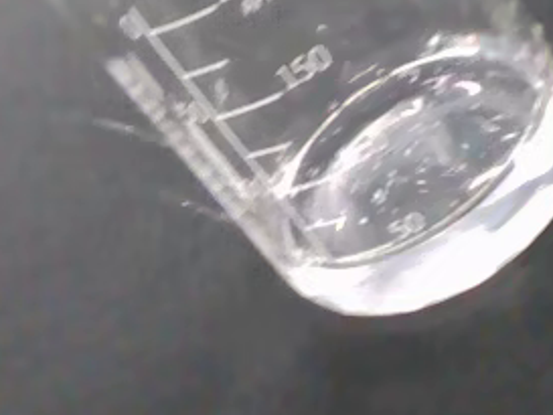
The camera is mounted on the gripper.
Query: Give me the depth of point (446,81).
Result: 20.1 centimeters
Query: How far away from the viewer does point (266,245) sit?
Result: 22.4 centimeters
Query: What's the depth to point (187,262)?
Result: 26.7 centimeters
